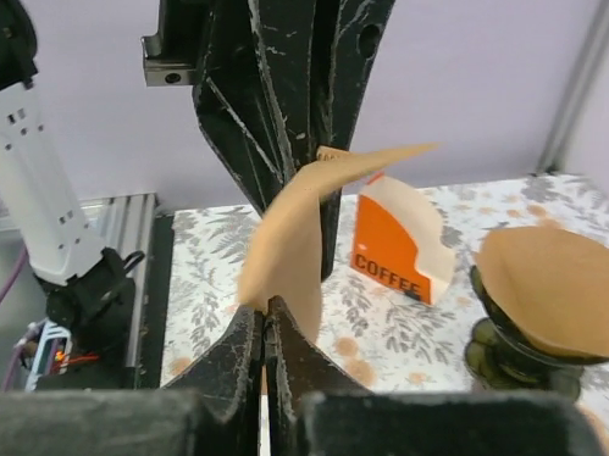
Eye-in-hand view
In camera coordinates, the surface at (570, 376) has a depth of 40 centimetres.
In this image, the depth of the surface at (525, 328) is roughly 32 centimetres.
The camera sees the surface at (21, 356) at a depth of 56 centimetres.
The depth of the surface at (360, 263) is 68 centimetres.
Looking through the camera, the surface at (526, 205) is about 80 centimetres away.
